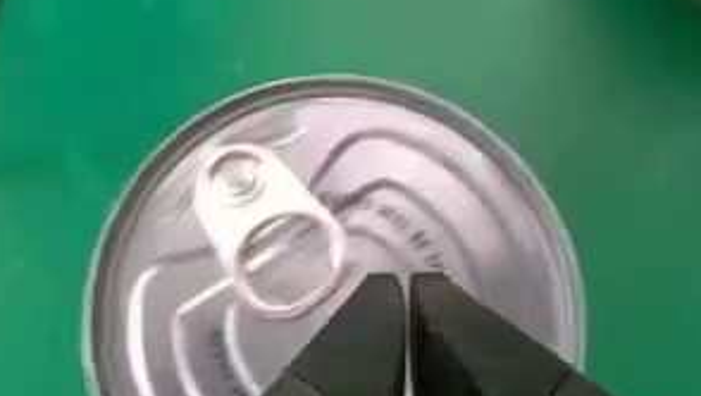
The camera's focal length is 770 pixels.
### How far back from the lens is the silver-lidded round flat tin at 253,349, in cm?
13.3 cm

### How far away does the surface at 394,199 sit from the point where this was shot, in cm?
13.2 cm

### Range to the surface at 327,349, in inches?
3.2 in

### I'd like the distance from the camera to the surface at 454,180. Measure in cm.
13.0 cm

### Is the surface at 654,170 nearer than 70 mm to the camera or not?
No

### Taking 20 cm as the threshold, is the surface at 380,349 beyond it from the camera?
No

